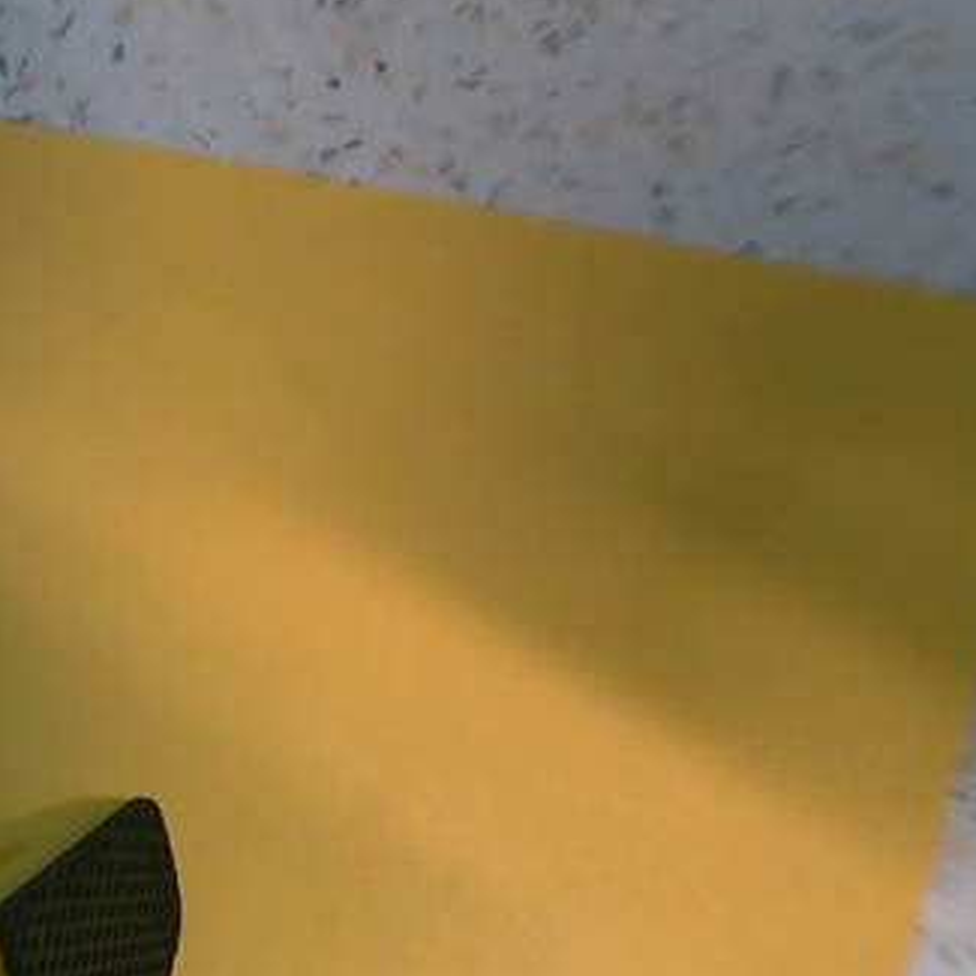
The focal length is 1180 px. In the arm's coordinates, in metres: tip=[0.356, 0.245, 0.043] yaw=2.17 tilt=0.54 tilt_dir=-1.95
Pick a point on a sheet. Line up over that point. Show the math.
Sheet: pixel (352, 593)
Going straight down, the gripper lands at: (734, 745)
Gap right in the picture: about -0.046 m
Gap up in the picture: about 0.014 m
Picture right, in the arm's axes = (cos(yaw), sin(yaw)) = (cos(2.17), sin(2.17)) = (-0.564, 0.826)
Picture up, in the arm's axes = (-sin(yaw), cos(yaw)) = (-0.826, -0.564)
Move = gap right * picture right + gap up * picture up = -0.046 * (-0.564, 0.826) + 0.014 * (-0.826, -0.564) = (0.014, -0.046) m
New position = tip + move = (0.356, 0.245) + (0.014, -0.046) = (0.370, 0.199) m
Distance to move = sqrt(0.014^2 + (-0.046)^2) = 0.048 m
Lined up before the move (within 0.02 m)? 0.048 >= 0.02, so no
